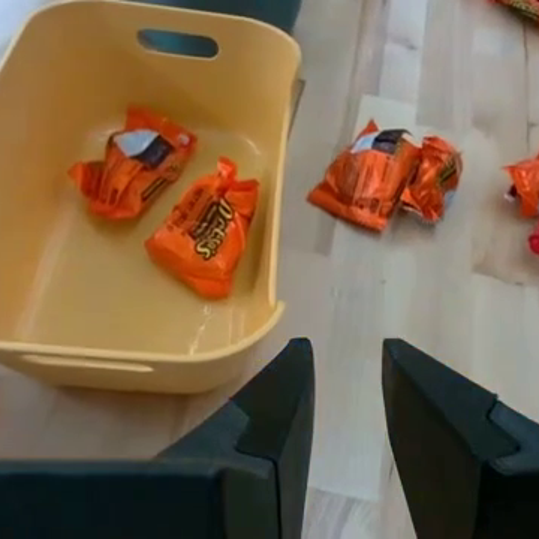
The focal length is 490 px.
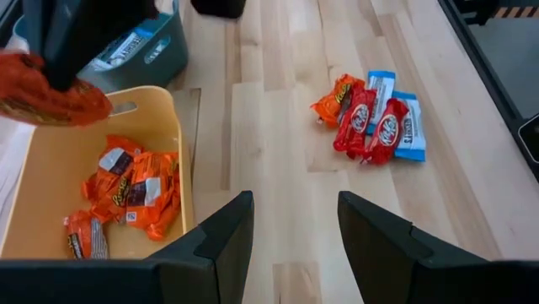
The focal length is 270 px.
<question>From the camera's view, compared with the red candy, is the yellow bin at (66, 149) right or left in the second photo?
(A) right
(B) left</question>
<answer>(B) left</answer>
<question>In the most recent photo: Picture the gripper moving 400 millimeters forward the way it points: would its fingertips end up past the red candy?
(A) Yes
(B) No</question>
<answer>(A) Yes</answer>
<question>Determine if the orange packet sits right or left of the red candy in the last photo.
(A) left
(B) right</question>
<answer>(A) left</answer>
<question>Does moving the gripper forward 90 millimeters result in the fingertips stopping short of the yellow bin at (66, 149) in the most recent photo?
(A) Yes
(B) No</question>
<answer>(A) Yes</answer>
